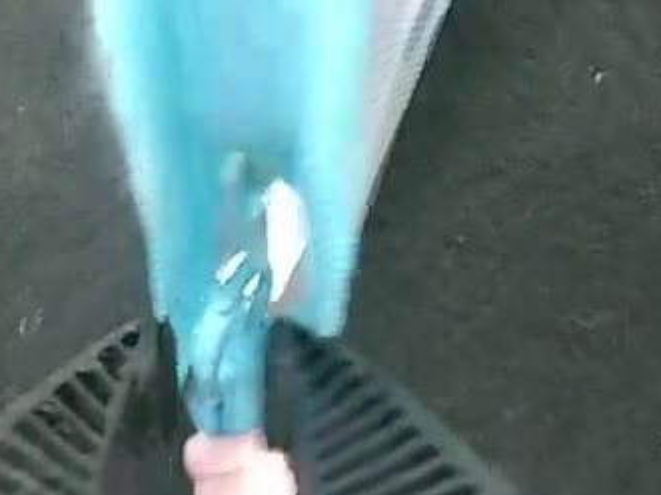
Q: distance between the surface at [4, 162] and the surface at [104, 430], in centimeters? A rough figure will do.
Around 9 centimeters

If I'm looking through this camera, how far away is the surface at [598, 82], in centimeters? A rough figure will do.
Around 21 centimeters

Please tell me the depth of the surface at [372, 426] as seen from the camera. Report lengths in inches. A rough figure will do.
Around 4 inches

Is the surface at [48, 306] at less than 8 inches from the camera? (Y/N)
Y

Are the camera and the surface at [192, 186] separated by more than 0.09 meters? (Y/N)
Y

